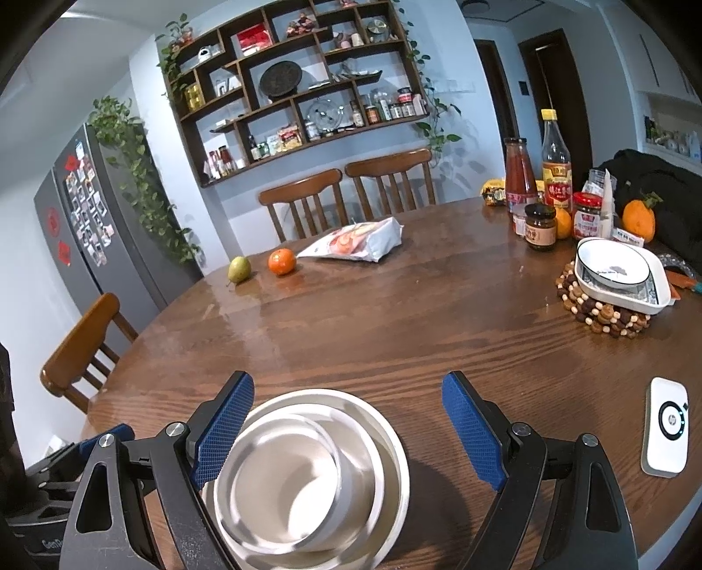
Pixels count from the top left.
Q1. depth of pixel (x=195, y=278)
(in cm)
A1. Approximately 143.6 cm.

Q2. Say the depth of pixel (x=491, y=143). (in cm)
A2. Pixel (x=491, y=143) sits about 118.7 cm away.

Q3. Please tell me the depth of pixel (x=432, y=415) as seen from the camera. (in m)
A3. Roughly 0.208 m.

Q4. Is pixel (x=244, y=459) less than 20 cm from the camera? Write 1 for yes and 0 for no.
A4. 1

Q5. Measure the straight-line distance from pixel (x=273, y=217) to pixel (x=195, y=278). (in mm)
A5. Best guess: 636 mm.

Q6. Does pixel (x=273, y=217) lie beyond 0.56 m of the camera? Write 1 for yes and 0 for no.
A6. 1

